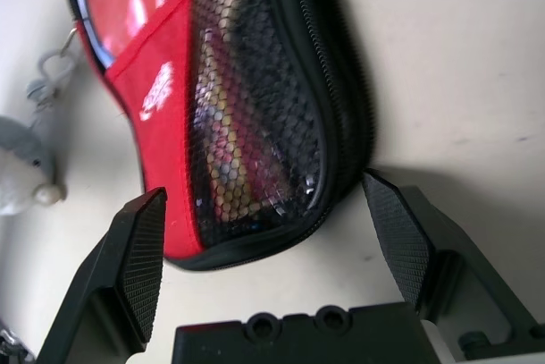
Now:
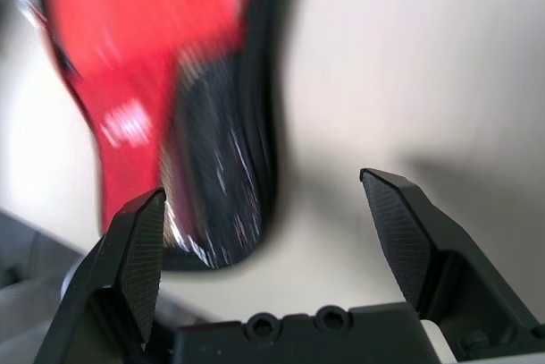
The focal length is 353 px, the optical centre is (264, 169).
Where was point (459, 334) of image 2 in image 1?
on the gripper
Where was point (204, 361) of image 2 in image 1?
on the gripper
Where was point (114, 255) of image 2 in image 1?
on the gripper
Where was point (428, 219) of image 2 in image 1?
on the gripper
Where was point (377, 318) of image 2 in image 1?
on the gripper
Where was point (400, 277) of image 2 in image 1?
on the gripper
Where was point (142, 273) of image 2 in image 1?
on the gripper
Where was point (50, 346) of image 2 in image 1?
on the gripper
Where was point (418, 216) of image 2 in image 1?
on the gripper
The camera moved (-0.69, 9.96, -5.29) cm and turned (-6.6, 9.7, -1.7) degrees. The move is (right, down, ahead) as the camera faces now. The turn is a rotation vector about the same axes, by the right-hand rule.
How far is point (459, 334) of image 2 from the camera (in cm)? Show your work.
In image 1: it moves with the camera, so can't triangulate
Depth by eye ~ 8.3 cm
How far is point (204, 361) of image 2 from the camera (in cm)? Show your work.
In image 1: it moves with the camera, so can't triangulate
Depth by eye ~ 5.9 cm
